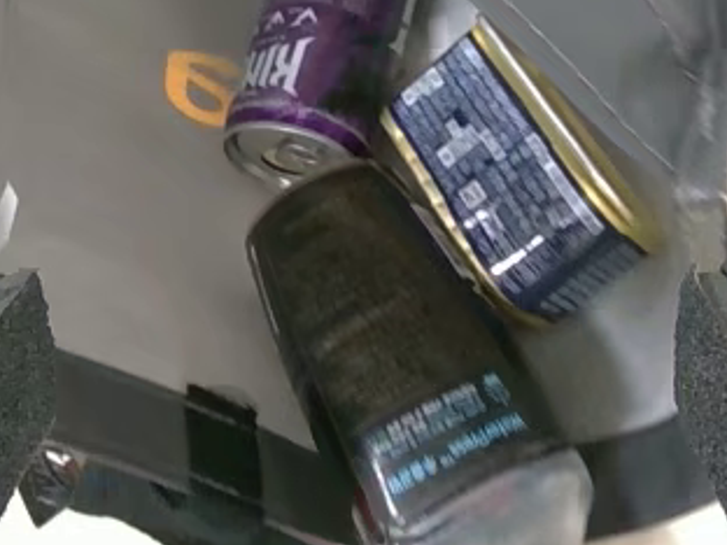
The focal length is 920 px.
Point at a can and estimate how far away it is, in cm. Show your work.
Pixel: (301, 117)
Edges: (258, 19), (391, 64)
Size in the image = sqrt((391 - 258)**2 + (64 - 19)**2) = 140 px
Physical size ~ 5.1 cm
Depth = focal length * physical size / size in the image = 920 * 5.1 / 140 = 33.5 cm
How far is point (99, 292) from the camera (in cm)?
26.1
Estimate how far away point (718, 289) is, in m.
0.107
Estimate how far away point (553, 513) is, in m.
0.233
